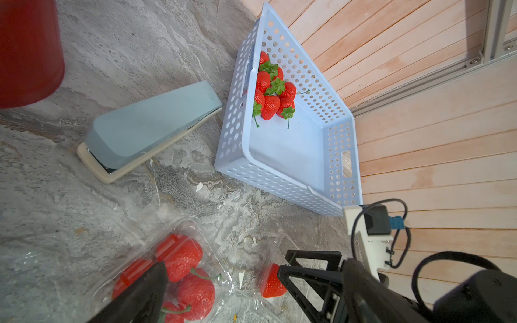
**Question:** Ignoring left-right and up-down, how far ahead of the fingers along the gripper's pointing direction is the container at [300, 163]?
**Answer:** around 0.30 m

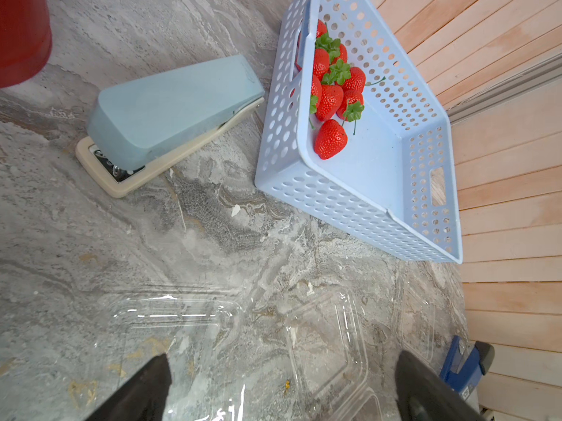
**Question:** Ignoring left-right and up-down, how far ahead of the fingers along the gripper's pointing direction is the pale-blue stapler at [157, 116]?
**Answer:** around 0.08 m

